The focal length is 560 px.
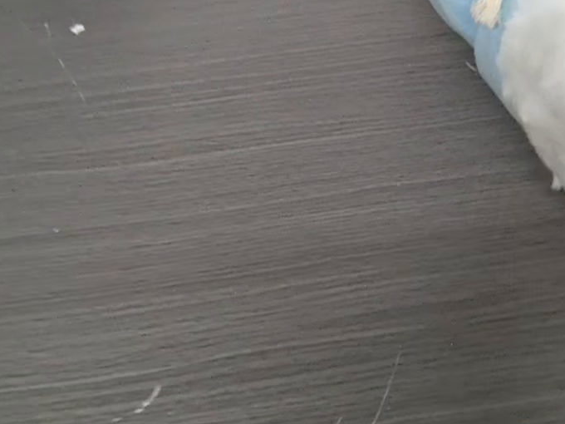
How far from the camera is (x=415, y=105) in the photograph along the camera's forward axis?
0.264 m

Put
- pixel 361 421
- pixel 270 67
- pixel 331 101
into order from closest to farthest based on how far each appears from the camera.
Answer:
pixel 361 421, pixel 331 101, pixel 270 67

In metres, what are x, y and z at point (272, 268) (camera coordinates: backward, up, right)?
(-0.241, -0.022, -0.003)

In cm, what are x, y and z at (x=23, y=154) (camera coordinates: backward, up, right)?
(-30.3, 2.7, -12.3)

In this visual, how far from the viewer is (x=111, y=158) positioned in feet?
0.951

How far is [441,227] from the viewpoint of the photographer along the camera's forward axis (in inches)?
9.14

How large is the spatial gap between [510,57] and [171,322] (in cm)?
16.3

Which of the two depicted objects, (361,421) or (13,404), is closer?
(361,421)

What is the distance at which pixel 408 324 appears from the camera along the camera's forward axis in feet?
0.709

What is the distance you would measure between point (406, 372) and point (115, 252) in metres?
0.136

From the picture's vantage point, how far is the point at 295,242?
0.245 meters

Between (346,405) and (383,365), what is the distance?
19mm

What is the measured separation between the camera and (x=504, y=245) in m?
0.221

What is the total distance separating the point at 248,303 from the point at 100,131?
12.2 centimetres

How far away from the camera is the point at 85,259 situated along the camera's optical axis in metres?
0.264

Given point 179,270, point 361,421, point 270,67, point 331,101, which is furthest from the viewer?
point 270,67

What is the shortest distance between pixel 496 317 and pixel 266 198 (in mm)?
112

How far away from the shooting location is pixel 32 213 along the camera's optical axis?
283mm

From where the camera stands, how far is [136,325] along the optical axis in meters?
0.243

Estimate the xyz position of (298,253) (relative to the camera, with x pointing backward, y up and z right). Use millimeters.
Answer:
(-242, -16, 9)

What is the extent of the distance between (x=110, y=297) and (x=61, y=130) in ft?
0.320

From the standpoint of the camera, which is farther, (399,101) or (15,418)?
(399,101)
